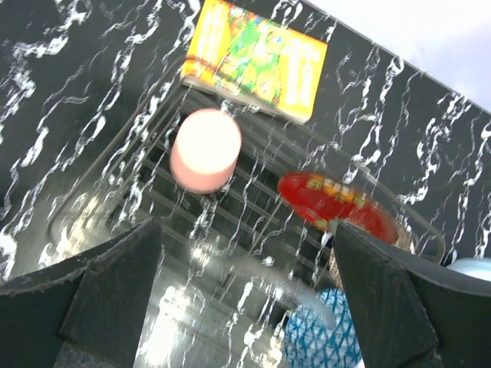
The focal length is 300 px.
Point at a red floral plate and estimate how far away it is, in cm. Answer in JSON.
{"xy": [319, 198], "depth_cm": 38.7}
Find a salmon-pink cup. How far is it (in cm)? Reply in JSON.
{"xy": [205, 151], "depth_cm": 28.4}
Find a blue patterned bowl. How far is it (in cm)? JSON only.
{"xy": [312, 346], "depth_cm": 40.3}
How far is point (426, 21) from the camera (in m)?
0.445
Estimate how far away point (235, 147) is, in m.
0.291
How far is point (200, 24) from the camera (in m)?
0.428
